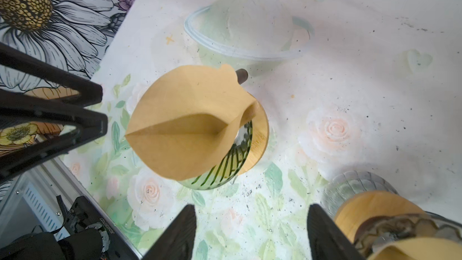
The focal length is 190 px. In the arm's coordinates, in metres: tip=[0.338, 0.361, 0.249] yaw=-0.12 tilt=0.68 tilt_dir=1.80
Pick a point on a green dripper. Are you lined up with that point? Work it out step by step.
Green dripper: at (229, 170)
Where the gripper would land if it went straight down: (287, 162)
Gap right in the picture ≈ -0.032 m
Gap up in the picture ≈ 0.012 m, after correcting for the viewing angle (in raw pixels, the point is below the landing spot)
Picture right, in the arm's axes = (cos(yaw), sin(yaw)) = (cos(-0.12), sin(-0.12)) = (0.993, -0.120)
Picture up, in the arm's axes = (-sin(yaw), cos(yaw)) = (0.120, 0.993)
Move = gap right · picture right + gap up · picture up = -0.032 · (0.993, -0.120) + 0.012 · (0.120, 0.993) = (-0.030, 0.016) m
Target = tip + move = (0.338, 0.361) + (-0.030, 0.016) = (0.308, 0.377) m
Distance to move = √((-0.030)² + 0.016²) = 0.034 m
Lined up (within 0.02 m)? 0.034 ≥ 0.02, so no
